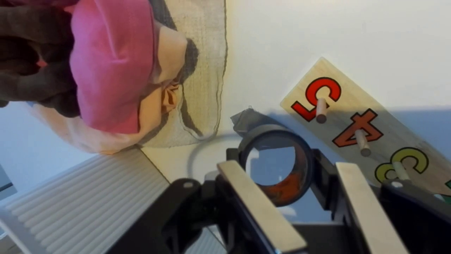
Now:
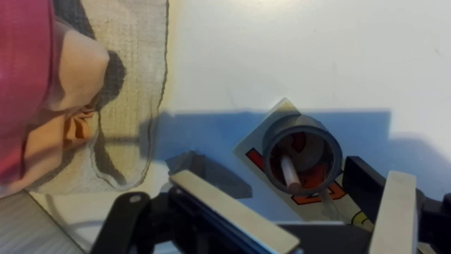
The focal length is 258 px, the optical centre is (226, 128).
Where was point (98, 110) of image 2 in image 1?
[181, 83]
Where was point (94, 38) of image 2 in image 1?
[177, 30]
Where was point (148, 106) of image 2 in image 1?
[215, 77]
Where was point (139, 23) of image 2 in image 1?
[205, 15]
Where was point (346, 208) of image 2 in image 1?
[383, 148]
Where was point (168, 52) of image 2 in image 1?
[227, 33]
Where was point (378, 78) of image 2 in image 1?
[406, 29]
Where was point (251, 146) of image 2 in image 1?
[295, 99]
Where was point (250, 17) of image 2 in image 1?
out of view
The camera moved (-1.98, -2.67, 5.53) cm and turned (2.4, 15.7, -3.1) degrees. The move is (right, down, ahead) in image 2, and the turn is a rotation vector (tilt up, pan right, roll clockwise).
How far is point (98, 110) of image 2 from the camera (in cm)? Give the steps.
Match in image 1: (181, 83)
Lens distortion: small
Without the rotation = (181, 83) rotated by (-2.4, -15.7, 3.1) degrees = (106, 86)
Disparity in y = 86 - 110 = -24 px
Pixels from centre = 86 - 128 = -42 px
Depth = (focal length * move down - pixels from centre * move ahead) / disparity = (258 * (-2.67) - (-42) * 5.53) / (-24) = (-688.86 - (-232.26)) / (-24) = -456.6 / (-24) = 19.0 cm
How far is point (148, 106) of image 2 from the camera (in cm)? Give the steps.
Match in image 1: (215, 77)
Lens distortion: small
Without the rotation = (215, 77) rotated by (-2.4, -15.7, 3.1) degrees = (145, 83)
Disparity in y = 83 - 106 = -23 px
Pixels from centre = 83 - 128 = -45 px
Depth = (focal length * move down - pixels from centre * move ahead) / disparity = (258 * (-2.67) - (-45) * 5.53) / (-23) = (-688.86 - (-248.85)) / (-23) = -440.01 / (-23) = 19.1 cm
